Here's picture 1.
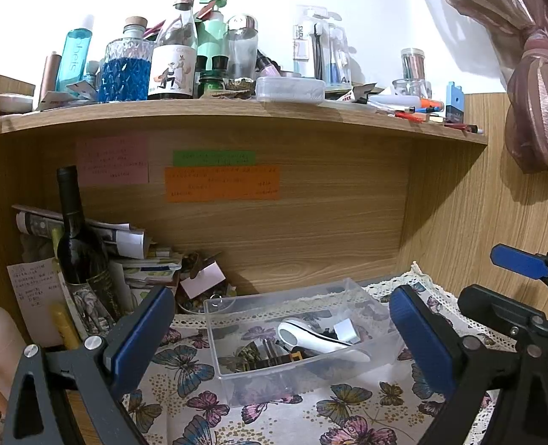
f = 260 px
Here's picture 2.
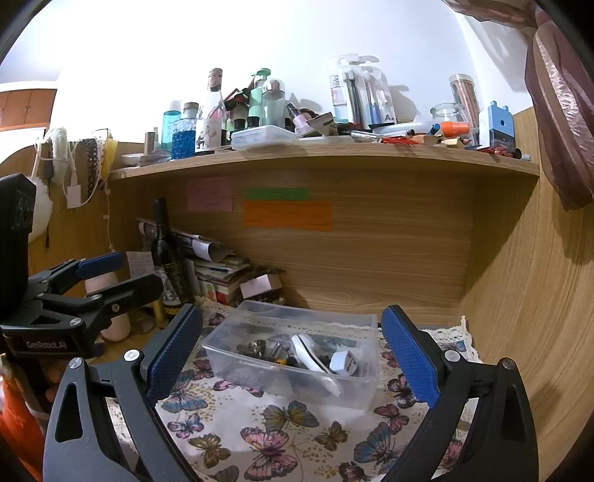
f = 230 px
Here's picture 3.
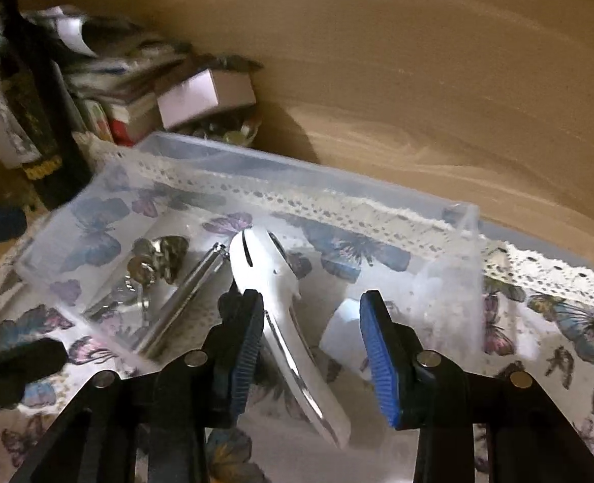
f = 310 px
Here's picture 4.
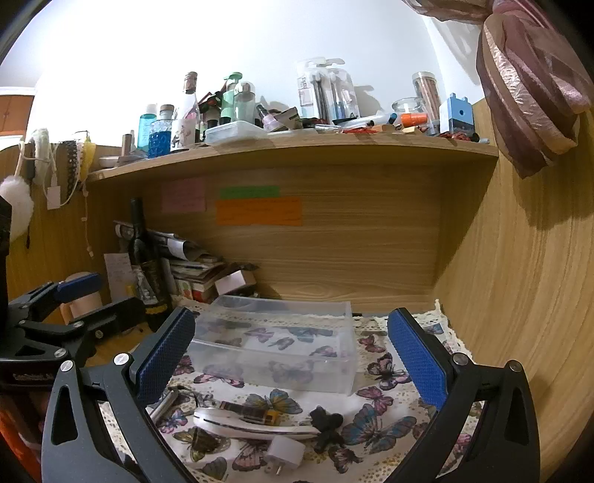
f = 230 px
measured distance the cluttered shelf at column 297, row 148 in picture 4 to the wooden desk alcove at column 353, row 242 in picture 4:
275 millimeters.
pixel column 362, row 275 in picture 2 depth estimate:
483 millimeters.
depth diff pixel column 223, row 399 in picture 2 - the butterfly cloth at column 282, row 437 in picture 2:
59 millimeters.
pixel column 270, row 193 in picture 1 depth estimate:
482 millimeters.
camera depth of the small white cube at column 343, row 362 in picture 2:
311 millimeters.
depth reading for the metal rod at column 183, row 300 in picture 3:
207 millimeters.
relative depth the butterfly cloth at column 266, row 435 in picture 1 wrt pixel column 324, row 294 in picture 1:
-256 millimeters.
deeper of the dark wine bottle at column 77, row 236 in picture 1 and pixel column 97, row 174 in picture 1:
Pixel column 97, row 174 in picture 1.
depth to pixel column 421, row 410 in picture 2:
228 millimeters.
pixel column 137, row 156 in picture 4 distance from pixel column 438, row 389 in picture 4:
507 millimeters.
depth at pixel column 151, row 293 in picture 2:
126 millimeters.
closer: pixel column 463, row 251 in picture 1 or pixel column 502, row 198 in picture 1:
Pixel column 502, row 198 in picture 1.
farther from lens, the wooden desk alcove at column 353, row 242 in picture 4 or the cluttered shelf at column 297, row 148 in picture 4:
The wooden desk alcove.
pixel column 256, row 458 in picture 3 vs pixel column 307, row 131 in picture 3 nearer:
Pixel column 256, row 458 in picture 3.
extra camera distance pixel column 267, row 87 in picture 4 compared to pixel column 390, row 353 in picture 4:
109 millimeters.
